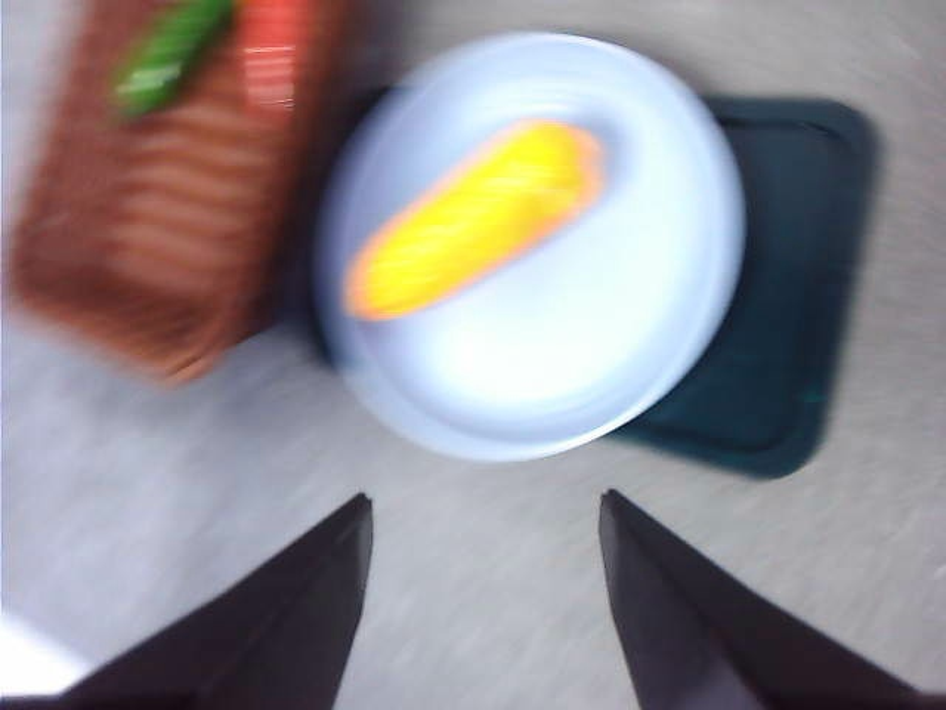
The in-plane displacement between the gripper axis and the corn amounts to 1 centimetre to the left and 2 centimetres up.
